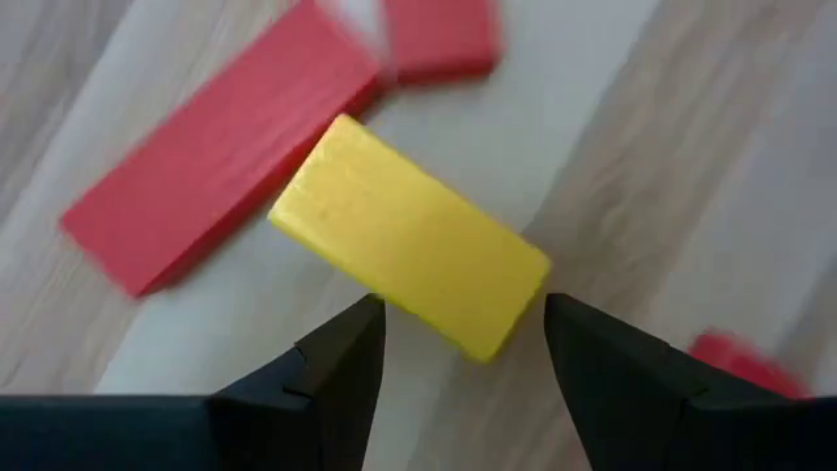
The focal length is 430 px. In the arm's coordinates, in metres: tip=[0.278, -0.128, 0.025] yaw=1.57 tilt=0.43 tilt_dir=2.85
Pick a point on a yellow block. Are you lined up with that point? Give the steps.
Yellow block: at (407, 236)
Going straight down, the gripper lands at: (461, 313)
Error right in the image ~ -0.016 m
Error up in the image ~ 0.019 m
Image right, in the arm's axes = (cos(yaw), sin(yaw)) = (cos(1.57), sin(1.57)) = (0.001, 1.000)
Image up, in the arm's axes = (-sin(yaw), cos(yaw)) = (-1.000, 0.001)
Move = error right * image right + error up * image up = -0.016 * (0.001, 1.000) + 0.019 * (-1.000, 0.001) = (-0.019, -0.016) m
New position = tip + move = (0.278, -0.128) + (-0.019, -0.016) = (0.259, -0.144) m
Distance to move = sqrt((-0.019)**2 + (-0.016)**2) = 0.025 m
Lined up (within 0.02 m)? 0.025 >= 0.02, so no
